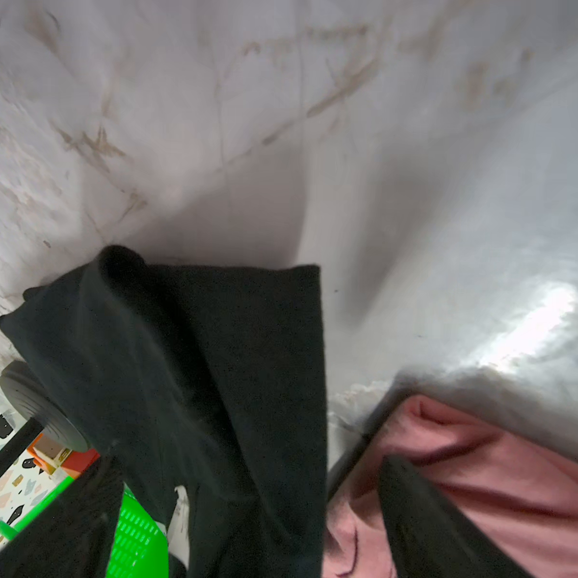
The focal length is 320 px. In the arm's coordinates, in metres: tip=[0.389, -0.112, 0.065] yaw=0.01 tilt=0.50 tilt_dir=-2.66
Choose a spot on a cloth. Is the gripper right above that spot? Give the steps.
Cloth: at (568, 522)
Where the gripper would land: (308, 347)
Error right in the picture ≈ 0.085 m
Error up in the picture ≈ -0.009 m
Picture right, in the arm's axes = (cos(yaw), sin(yaw)) = (cos(0.01), sin(0.01)) = (1.000, 0.010)
Picture up, in the arm's axes = (-sin(yaw), cos(yaw)) = (-0.010, 1.000)
Move = error right * picture right + error up * picture up = 0.085 * (1.000, 0.010) + (-0.009) * (-0.010, 1.000) = (0.085, -0.008) m
New position = tip + move = (0.389, -0.112) + (0.085, -0.008) = (0.474, -0.120) m
Length of the move = sqrt(0.085^2 + (-0.008)^2) = 0.085 m
Lined up (within 0.02 m)? 0.085 >= 0.02, so no
